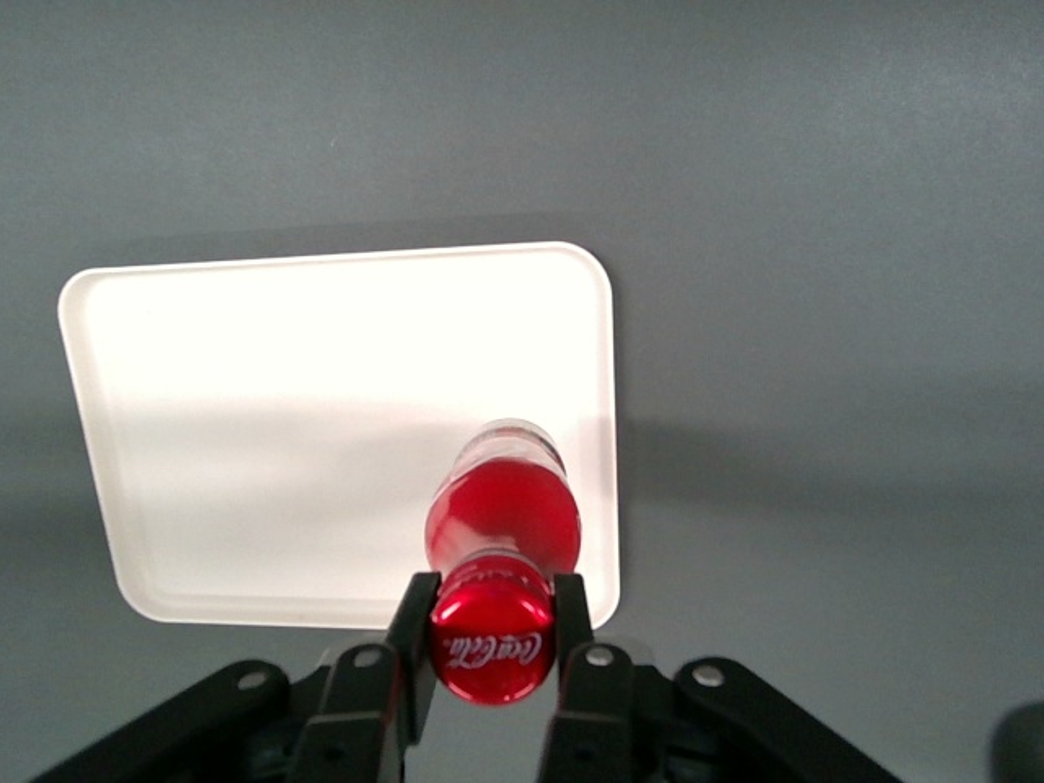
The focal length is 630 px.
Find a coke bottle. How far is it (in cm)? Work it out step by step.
Location: (501, 530)
Edge pixels: (429, 561), (575, 561)
Apparent span = 575 - 429 = 146 px
Actual span ~ 4.3 cm
Depth = focal length * actual span / apparent span = 630 * 4.3 / 146 = 18.6 cm
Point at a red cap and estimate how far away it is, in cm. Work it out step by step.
Location: (491, 643)
Edge pixels: (491, 555), (491, 703)
Apparent span = 703 - 555 = 148 px
Actual span ~ 3.1 cm
Depth = focal length * actual span / apparent span = 630 * 3.1 / 148 = 13.2 cm
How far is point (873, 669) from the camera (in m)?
0.426
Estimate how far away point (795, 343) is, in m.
0.383
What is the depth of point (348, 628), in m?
0.458
